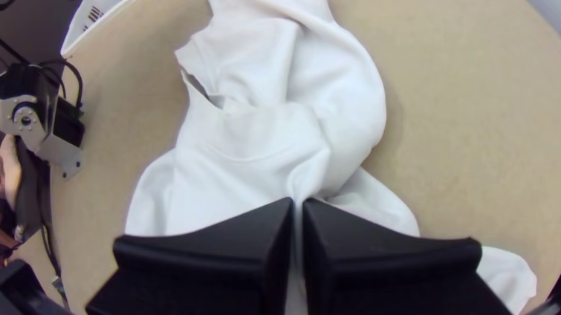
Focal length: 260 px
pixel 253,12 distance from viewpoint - 19.7 centimetres
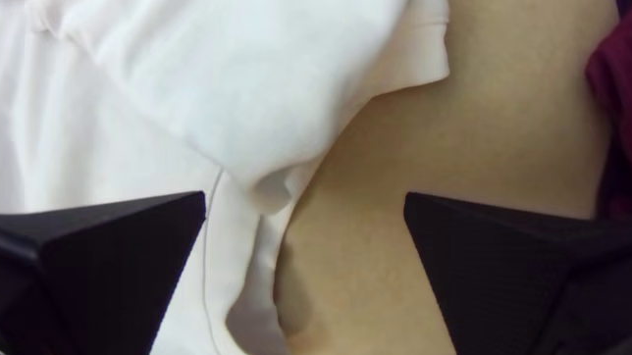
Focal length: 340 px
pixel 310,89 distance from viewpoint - 10.4 centimetres
